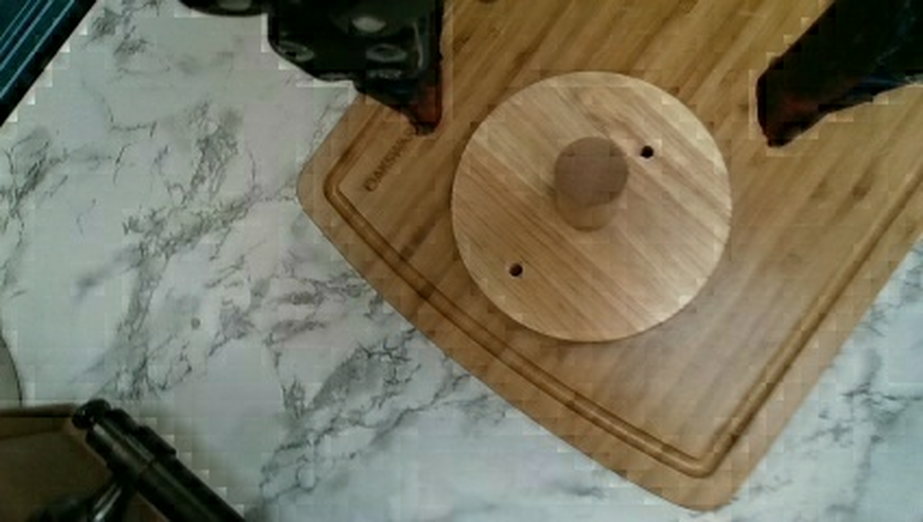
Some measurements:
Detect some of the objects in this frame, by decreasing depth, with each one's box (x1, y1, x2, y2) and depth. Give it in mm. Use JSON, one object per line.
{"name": "wooden cutting board", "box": [298, 0, 923, 509], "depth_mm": 350}
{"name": "round wooden lid", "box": [451, 72, 731, 341], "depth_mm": 281}

